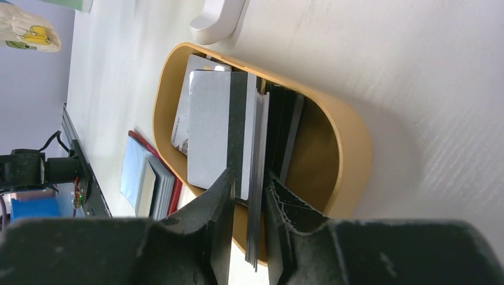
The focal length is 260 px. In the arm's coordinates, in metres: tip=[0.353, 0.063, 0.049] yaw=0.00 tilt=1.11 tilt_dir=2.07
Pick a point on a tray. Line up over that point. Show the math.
Tray: pixel (351, 149)
Spot straight below the gripper: (290, 168)
Gap right in the image ~ 0.055 m
Gap up in the image ~ 0.013 m
Image right, in the arm's axes = (cos(yaw), sin(yaw)) = (cos(0.00), sin(0.00)) = (1.000, 0.000)
Image up, in the arm's axes = (-sin(yaw), cos(yaw)) = (0.000, 1.000)
Move = gap right * image right + gap up * image up = 0.055 * (1.000, 0.000) + 0.013 * (0.000, 1.000) = (0.055, 0.013) m
Goal = tip + move = (0.353, 0.063) + (0.055, 0.013) = (0.408, 0.076) m
Length of the move = sqrt(0.055**2 + 0.013**2) = 0.057 m
Lined up already (within 0.02 m)? 0.057 >= 0.02, so no
